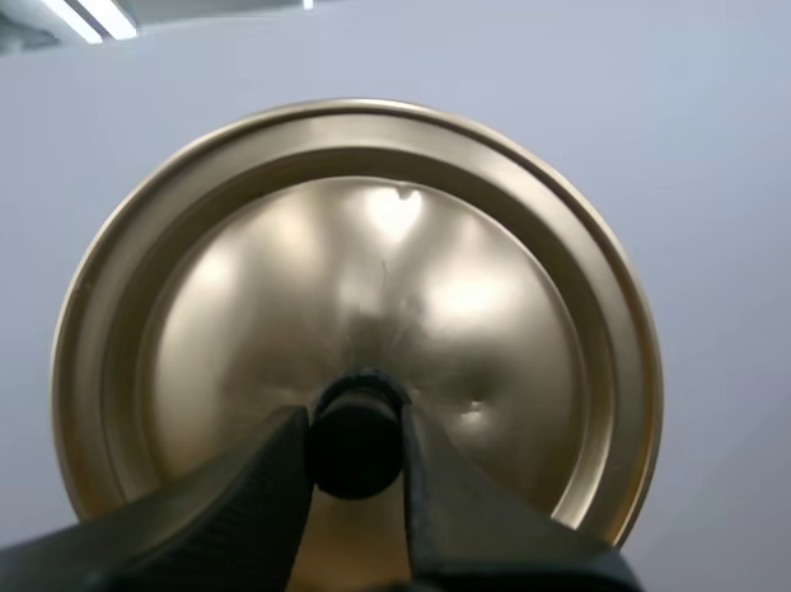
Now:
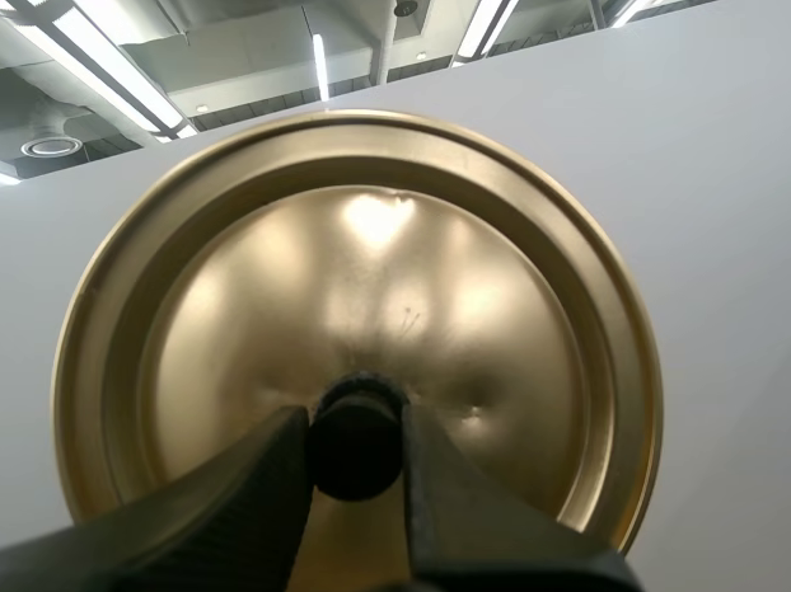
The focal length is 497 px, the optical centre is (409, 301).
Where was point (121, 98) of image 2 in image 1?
[85, 22]
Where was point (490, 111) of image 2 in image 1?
[518, 31]
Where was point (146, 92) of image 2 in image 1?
[114, 17]
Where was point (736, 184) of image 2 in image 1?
[788, 147]
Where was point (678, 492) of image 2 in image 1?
[686, 487]
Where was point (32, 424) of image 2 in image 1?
out of view
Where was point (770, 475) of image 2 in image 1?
[783, 473]
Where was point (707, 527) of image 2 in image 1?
[712, 526]
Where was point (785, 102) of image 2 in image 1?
out of view
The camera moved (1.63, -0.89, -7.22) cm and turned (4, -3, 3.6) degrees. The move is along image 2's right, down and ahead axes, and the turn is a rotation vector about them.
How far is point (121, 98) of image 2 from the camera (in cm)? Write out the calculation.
Match in image 1: (85, 22)
Lens distortion: small
Corrected for the turn = (85, 22) rotated by (-4, 3, -3.6) degrees = (116, 92)
Shift in y = 92 - 98 = -6 px, too small to triangulate
Estimated depth ≈ 313.4 cm
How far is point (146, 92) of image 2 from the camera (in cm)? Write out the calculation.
Match in image 1: (114, 17)
Lens distortion: small
Corrected for the turn = (114, 17) rotated by (-4, 3, -3.6) degrees = (143, 85)
Shift in y = 85 - 92 = -7 px, too small to triangulate
Estimated depth ≈ 308.8 cm
